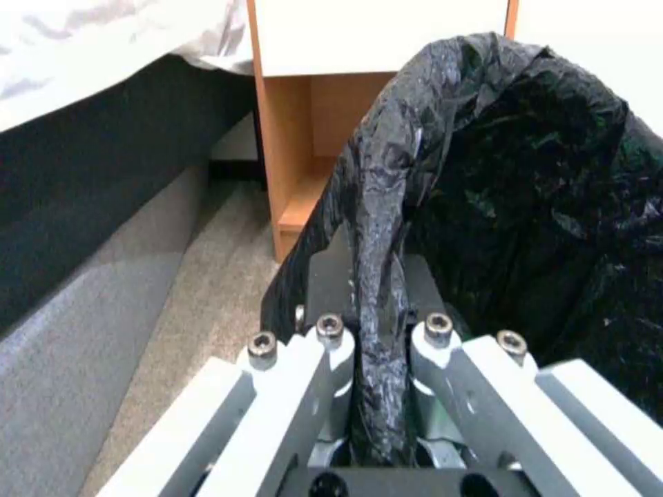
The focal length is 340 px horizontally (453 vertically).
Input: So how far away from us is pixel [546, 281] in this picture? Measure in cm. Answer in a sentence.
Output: The estimated depth of pixel [546, 281] from the camera is 21.6 cm.
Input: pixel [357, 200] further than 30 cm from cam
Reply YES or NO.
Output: NO
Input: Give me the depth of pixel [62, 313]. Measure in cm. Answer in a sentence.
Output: The depth of pixel [62, 313] is 34.4 cm.
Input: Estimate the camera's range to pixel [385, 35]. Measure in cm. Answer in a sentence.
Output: The camera sees pixel [385, 35] at a depth of 48.4 cm.
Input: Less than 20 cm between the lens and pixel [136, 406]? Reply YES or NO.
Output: NO
